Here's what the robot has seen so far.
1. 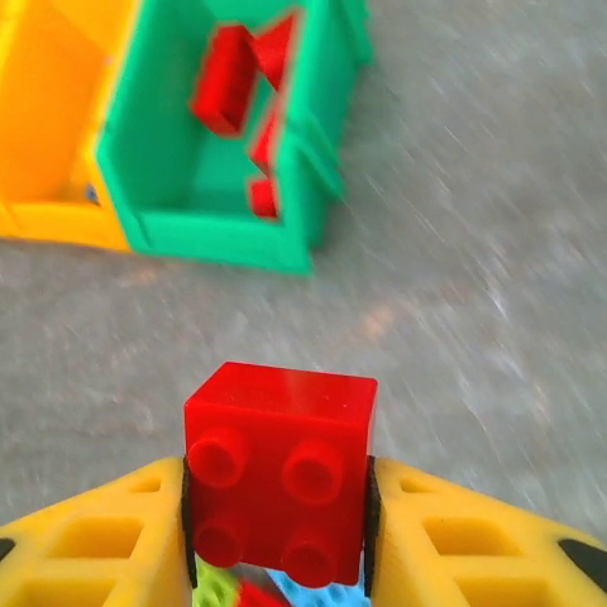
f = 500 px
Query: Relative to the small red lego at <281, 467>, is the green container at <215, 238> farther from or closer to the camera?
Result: farther
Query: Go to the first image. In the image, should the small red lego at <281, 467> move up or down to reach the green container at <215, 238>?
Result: up
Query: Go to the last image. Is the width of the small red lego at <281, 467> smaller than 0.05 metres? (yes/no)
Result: yes
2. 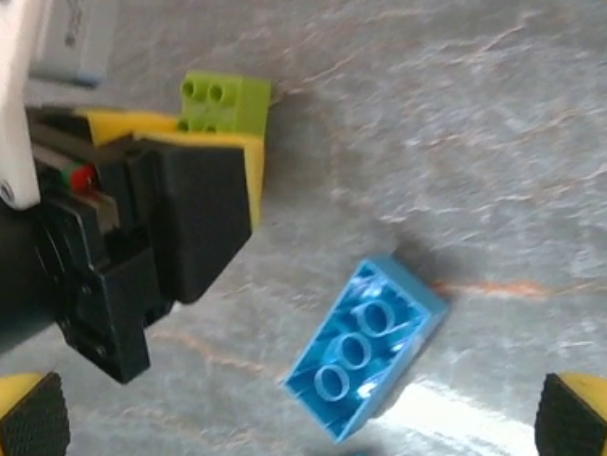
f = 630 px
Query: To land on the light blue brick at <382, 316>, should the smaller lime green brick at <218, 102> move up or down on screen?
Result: down
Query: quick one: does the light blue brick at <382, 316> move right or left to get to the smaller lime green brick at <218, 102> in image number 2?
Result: left
